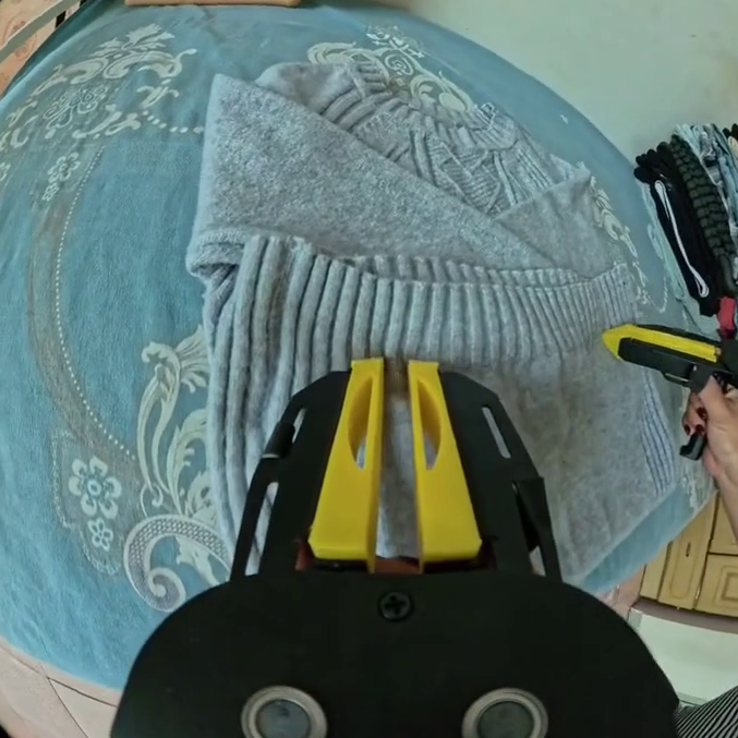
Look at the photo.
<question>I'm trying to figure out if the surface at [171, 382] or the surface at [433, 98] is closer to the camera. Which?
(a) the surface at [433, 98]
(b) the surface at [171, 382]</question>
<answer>b</answer>
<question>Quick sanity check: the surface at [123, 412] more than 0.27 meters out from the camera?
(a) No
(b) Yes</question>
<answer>a</answer>
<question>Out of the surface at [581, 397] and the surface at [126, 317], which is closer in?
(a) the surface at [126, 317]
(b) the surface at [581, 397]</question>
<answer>a</answer>
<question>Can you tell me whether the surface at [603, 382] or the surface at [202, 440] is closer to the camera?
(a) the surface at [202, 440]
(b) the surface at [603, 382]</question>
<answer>a</answer>
